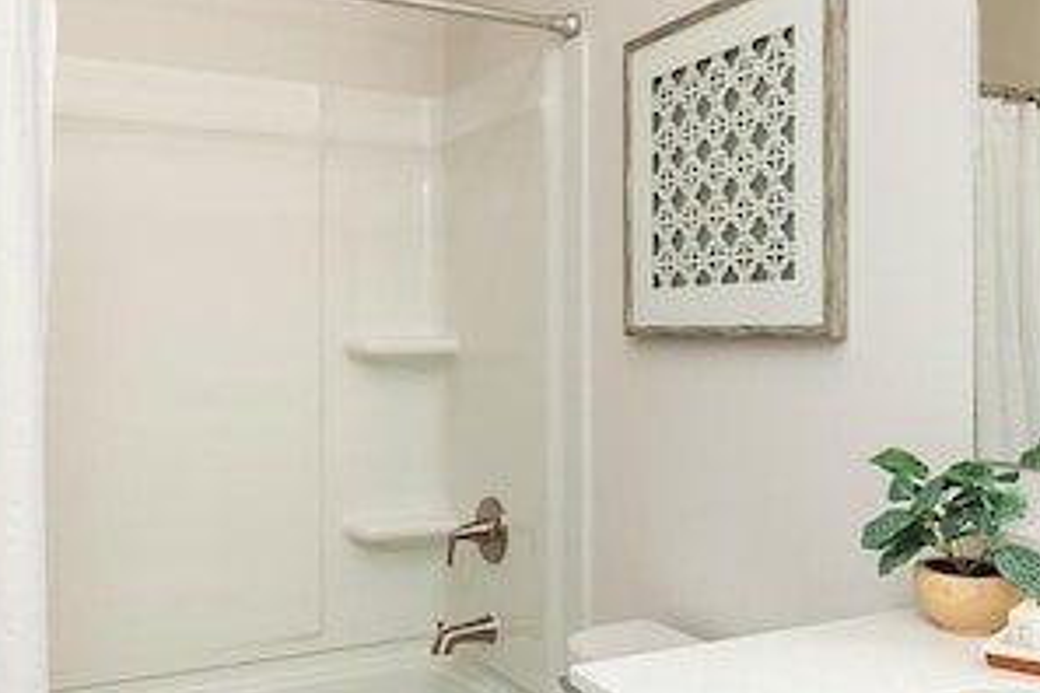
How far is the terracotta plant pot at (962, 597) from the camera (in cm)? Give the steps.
Opposite edges: (912, 575), (1025, 598)
Actual span: about 12.9 cm
Apparent span = sqrt((1025 - 912)^2 + (598 - 575)^2) = 115 px
Focal length: about 1010 px
Depth = focal length * actual span / apparent span = 1010 * 12.9 / 115 = 113.3 cm
